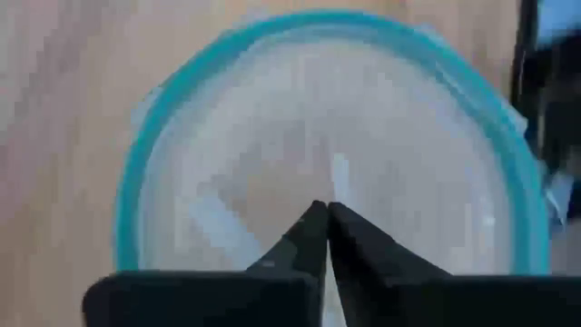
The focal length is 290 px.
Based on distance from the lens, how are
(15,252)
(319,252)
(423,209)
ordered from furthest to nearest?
(423,209)
(15,252)
(319,252)

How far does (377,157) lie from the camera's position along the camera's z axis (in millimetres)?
211

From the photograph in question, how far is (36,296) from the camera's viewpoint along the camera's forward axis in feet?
0.48

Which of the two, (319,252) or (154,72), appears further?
(154,72)

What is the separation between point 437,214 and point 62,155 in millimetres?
240

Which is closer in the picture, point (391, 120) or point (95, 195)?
point (95, 195)

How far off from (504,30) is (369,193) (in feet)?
0.62

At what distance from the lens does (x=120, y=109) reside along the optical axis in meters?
0.17

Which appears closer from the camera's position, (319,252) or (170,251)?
(319,252)

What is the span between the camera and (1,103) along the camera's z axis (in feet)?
0.53

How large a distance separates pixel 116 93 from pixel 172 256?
0.338 feet

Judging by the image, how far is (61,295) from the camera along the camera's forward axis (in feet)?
0.49

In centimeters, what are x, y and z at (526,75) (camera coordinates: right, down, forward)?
(18.7, -7.2, 23.3)

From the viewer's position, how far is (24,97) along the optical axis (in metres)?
0.17

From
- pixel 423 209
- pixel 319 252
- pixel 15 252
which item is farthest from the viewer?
pixel 423 209

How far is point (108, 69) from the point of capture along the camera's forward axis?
17.8 cm

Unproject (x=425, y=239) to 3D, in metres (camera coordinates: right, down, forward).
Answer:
(0.091, 0.050, 0.201)

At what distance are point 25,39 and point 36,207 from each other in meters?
0.10

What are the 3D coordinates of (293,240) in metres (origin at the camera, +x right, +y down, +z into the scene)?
(0.000, 0.019, 0.073)

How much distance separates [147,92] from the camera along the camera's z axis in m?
0.18

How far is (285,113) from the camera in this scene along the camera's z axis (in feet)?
0.67

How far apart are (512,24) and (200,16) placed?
0.26 meters

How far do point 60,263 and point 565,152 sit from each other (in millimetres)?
314
